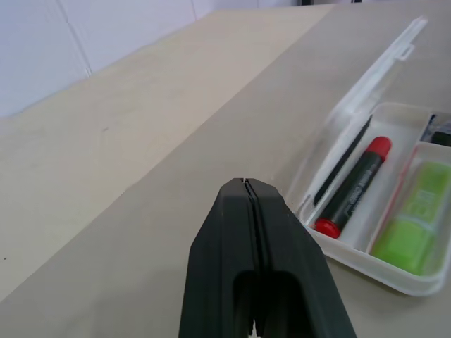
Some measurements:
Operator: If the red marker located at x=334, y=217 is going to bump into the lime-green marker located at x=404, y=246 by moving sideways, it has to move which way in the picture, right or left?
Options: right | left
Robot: right
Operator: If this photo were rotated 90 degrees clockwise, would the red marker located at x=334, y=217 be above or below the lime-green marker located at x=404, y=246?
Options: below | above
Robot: above
